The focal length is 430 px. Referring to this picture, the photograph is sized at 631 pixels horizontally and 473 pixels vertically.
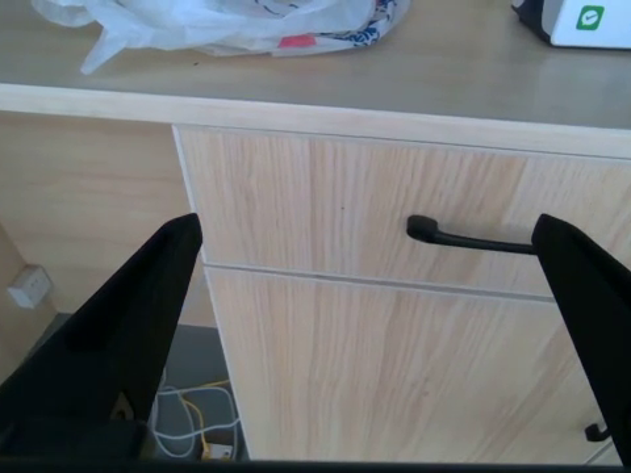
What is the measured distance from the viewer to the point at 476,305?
0.36 m

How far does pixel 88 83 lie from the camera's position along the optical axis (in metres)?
0.28

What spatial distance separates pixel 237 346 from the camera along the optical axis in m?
0.45

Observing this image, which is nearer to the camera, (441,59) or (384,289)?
(441,59)

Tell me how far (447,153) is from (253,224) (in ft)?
0.50

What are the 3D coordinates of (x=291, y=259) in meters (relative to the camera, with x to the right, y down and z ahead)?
(-0.019, 0.019, 0.357)

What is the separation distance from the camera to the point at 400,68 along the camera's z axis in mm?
308

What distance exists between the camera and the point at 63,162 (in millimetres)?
950

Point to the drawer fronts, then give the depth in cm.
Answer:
(352, 197), 30.7 cm

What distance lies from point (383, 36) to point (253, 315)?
0.27 m

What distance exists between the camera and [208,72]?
0.29 meters

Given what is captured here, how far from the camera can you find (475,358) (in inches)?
16.26

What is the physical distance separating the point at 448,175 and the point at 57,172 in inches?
37.15

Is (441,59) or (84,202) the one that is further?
(84,202)

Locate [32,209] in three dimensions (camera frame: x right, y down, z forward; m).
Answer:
(-0.657, -0.062, 1.057)

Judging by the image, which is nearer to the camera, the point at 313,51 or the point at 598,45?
the point at 313,51

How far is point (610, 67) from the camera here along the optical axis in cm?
32.2

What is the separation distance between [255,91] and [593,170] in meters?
0.22
